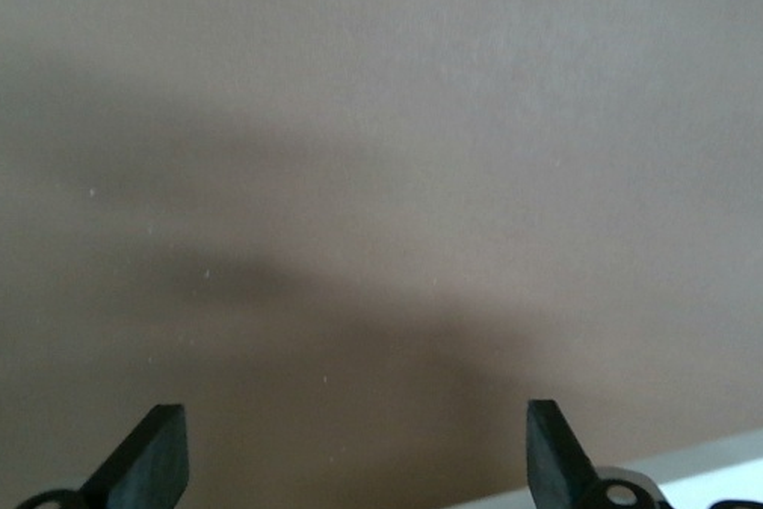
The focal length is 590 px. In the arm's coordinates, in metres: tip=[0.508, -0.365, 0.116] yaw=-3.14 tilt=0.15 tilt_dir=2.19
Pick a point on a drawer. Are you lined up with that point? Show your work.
Drawer: at (754, 476)
Where the gripper would land: (352, 271)
Error right in the picture ~ 0.165 m
Error up in the picture ~ -0.074 m
Picture right, in the arm's axes = (cos(yaw), sin(yaw)) = (cos(-3.14), sin(-3.14)) = (-1.000, -0.002)
Picture up, in the arm's axes = (-sin(yaw), cos(yaw)) = (0.002, -1.000)
Move = error right * picture right + error up * picture up = 0.165 * (-1.000, -0.002) + (-0.074) * (0.002, -1.000) = (-0.165, 0.074) m
Goal = tip + move = (0.508, -0.365) + (-0.165, 0.074) = (0.343, -0.291) m
Length of the move = sqrt((-0.165)**2 + 0.074**2) = 0.181 m
Lined up (within 0.02 m)? 0.181 >= 0.02, so no
